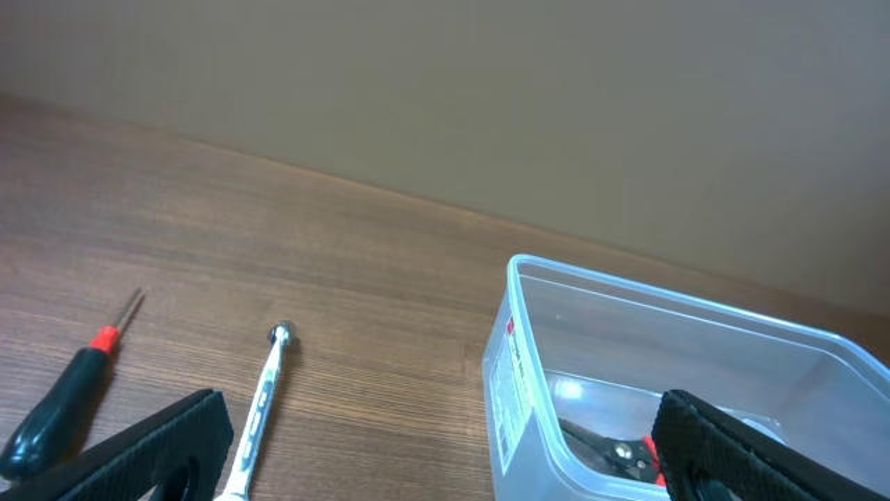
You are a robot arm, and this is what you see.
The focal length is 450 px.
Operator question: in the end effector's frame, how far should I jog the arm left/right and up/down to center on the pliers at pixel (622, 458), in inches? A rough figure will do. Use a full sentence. The sideways and vertical offset from the gripper's axis to the pliers at pixel (622, 458) is 5 in right and 7 in down.
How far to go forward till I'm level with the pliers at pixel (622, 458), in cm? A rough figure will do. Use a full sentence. Moving straight along its axis, the tool tip reaches the level of the pliers at pixel (622, 458) after 14 cm.
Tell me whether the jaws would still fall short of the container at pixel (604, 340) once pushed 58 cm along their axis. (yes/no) No
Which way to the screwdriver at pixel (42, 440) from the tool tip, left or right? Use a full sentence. Compared with the jaws, the screwdriver at pixel (42, 440) is off to the left.
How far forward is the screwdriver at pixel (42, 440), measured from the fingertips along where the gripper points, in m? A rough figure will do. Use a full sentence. The approach-axis offset between the TCP and the screwdriver at pixel (42, 440) is 0.08 m.
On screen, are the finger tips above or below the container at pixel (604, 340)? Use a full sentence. In the image, the finger tips are below the container at pixel (604, 340).
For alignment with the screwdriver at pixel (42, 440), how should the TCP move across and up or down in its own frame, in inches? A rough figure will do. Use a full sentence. To center the screwdriver at pixel (42, 440) on the tool axis, the gripper moves 8 in left and 4 in down.
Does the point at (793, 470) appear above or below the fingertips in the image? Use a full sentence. The point at (793, 470) appears below the fingertips in the image.
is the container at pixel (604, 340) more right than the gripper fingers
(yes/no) Yes
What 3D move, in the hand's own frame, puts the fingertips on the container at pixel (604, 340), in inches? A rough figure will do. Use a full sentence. In the tool frame, the offset from the fingertips to the container at pixel (604, 340) is 5 in right, 6 in down and 9 in forward.
